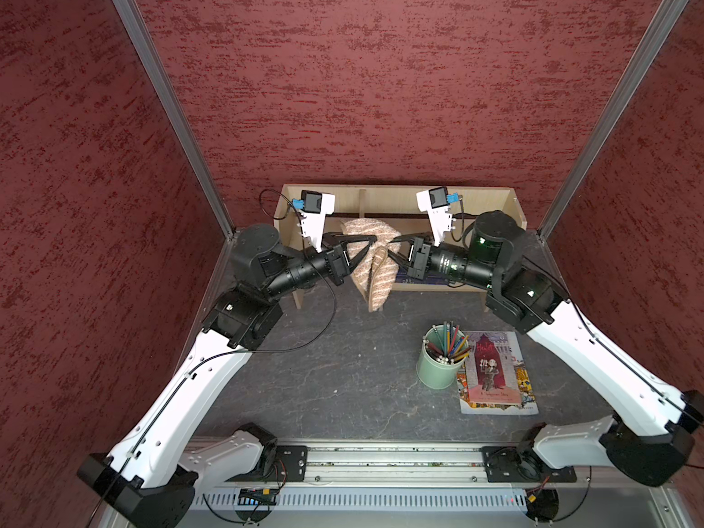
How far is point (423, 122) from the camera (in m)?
0.938
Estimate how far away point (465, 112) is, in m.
0.917
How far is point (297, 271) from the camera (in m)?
0.505
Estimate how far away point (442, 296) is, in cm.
105.6
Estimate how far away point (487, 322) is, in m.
0.999
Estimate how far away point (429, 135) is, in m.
0.973
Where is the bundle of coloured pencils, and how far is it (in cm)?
(448, 348), 82.5 cm
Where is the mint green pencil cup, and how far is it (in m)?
(443, 348), 0.829 m
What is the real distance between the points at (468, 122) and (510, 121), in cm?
12.2
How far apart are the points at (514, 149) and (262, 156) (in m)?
0.781
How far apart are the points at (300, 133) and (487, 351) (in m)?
0.826
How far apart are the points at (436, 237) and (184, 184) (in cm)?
82.9
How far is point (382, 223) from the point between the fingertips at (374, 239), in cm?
3.0
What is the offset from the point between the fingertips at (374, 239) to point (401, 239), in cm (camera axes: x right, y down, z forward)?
4.6, 0.1, -2.1
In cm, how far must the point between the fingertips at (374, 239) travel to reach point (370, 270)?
5.6
